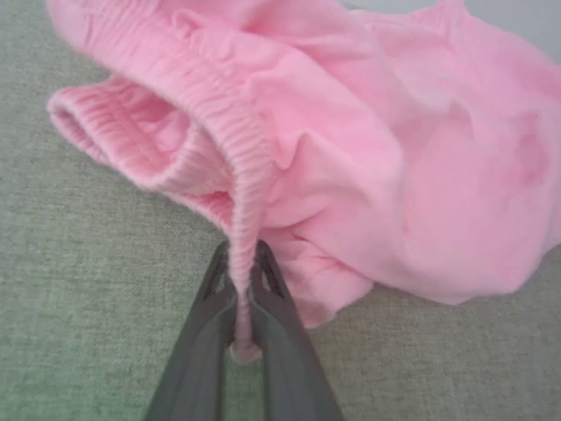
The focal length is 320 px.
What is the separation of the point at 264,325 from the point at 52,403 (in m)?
0.059

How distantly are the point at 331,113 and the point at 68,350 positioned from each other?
9.7 centimetres

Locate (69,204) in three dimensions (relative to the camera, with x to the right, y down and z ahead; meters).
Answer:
(-0.069, -0.002, 0.101)

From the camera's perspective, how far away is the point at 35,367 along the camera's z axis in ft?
0.260

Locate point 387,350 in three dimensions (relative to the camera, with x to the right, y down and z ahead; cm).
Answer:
(3.5, 4.7, 11.3)

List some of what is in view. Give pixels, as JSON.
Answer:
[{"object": "waistband", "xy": [240, 192]}]

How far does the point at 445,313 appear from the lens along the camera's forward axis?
0.416ft

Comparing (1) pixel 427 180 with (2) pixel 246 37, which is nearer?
(2) pixel 246 37

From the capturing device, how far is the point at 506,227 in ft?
0.455

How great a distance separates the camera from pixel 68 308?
8.8 centimetres

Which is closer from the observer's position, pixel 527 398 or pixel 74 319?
pixel 74 319

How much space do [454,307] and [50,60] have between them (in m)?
0.194

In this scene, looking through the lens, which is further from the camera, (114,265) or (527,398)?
(527,398)

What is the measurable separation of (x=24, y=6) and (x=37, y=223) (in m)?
0.127

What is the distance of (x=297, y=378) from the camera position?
6.0cm

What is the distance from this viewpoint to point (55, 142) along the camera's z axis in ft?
0.361

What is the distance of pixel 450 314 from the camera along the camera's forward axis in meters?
0.127

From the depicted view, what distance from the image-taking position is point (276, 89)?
0.092m
